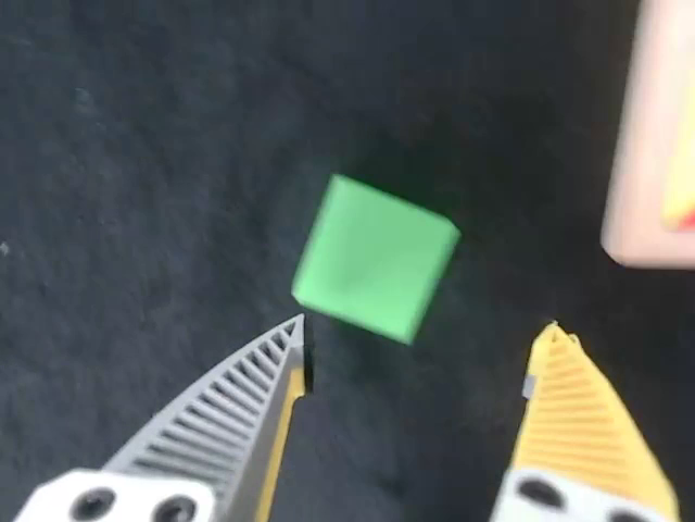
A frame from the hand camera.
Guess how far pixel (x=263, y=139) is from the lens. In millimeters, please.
~138 millimeters
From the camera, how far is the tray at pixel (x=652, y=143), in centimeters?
~13 centimeters
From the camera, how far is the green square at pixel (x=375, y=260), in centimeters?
~14 centimeters
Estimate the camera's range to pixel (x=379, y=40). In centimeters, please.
~13 centimeters
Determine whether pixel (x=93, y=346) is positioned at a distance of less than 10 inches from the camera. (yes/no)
yes
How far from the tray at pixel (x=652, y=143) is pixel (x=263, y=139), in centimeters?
~10 centimeters
